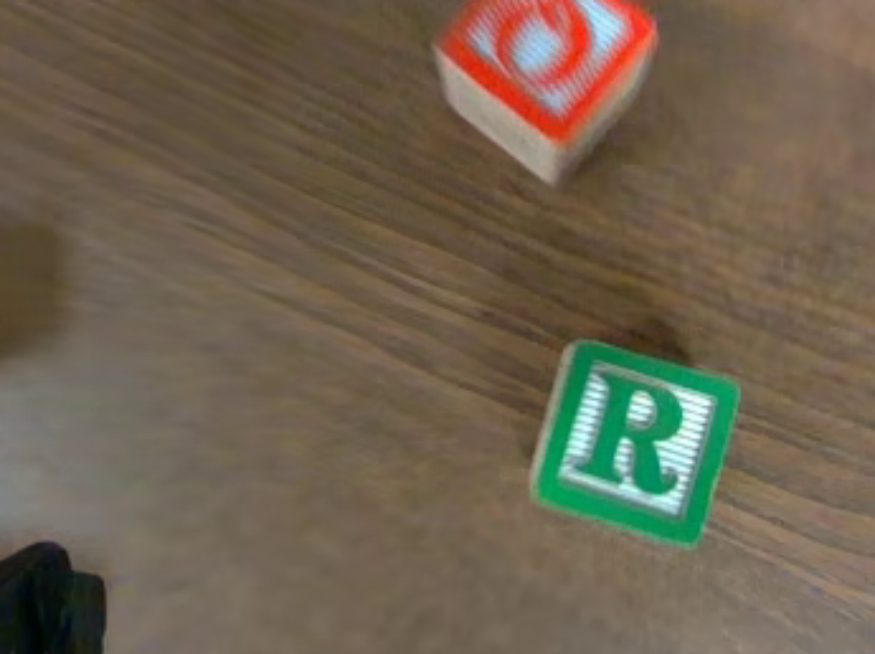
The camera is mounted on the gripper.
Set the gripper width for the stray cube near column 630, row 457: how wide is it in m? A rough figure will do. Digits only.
0.03
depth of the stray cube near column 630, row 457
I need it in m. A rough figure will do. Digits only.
0.15
